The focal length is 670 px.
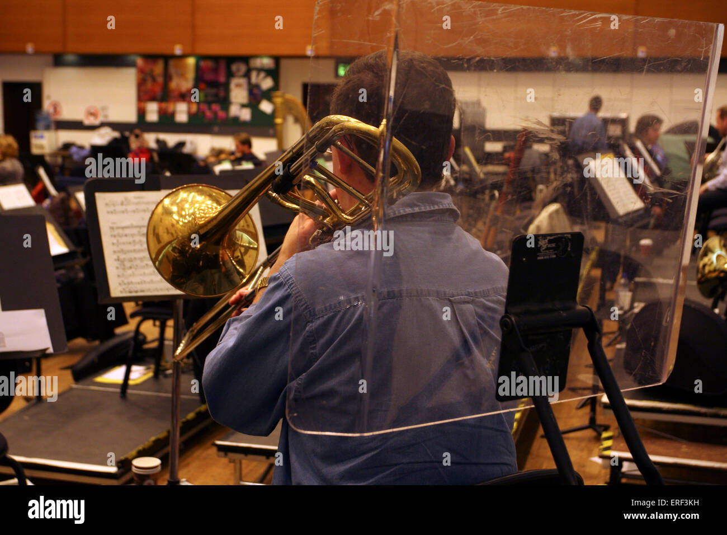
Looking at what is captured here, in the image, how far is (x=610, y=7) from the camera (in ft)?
24.9

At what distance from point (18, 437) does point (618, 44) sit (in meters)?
2.81

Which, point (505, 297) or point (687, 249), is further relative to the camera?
point (687, 249)

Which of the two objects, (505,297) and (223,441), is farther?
(223,441)

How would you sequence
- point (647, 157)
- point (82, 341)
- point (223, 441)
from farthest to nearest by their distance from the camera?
point (82, 341)
point (223, 441)
point (647, 157)

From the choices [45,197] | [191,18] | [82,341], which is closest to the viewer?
[82,341]

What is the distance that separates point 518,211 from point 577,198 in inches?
4.5

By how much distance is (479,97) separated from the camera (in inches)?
39.7

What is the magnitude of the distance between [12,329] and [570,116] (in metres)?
1.87

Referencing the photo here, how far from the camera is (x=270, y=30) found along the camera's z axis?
8906 mm

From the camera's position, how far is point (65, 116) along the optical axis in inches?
428

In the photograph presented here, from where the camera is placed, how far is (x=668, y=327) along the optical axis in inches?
49.5

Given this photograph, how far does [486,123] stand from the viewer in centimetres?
104

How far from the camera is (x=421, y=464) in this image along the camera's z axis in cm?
112

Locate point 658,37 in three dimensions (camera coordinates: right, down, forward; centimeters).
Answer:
(48, -37, 108)

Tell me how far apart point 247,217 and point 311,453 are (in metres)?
0.88

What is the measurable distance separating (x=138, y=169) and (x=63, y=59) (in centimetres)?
899

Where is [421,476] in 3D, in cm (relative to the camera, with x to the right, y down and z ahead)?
(10, 35, 112)

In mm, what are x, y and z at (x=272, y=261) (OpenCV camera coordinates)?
(-216, -14, 1576)

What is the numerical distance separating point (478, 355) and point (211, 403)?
1.56 ft

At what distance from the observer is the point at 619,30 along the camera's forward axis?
105cm

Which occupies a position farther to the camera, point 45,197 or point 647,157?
point 45,197

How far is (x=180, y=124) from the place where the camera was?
404 inches
